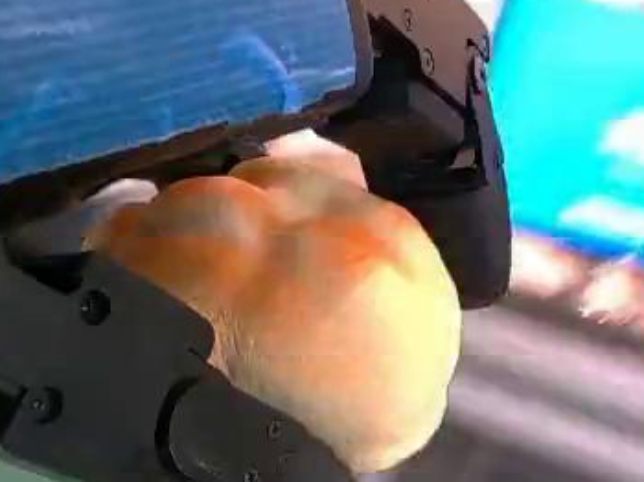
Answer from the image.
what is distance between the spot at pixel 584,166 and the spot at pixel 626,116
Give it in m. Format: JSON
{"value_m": 0.093}

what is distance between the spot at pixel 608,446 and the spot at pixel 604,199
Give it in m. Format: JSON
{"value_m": 0.372}

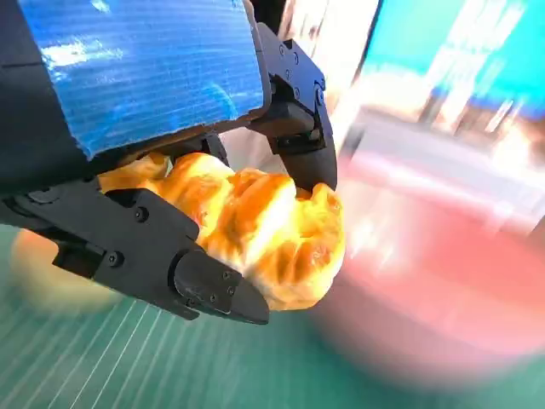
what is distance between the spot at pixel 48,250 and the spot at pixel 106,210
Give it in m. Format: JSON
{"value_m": 0.207}

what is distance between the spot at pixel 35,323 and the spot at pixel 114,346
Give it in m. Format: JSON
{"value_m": 0.047}

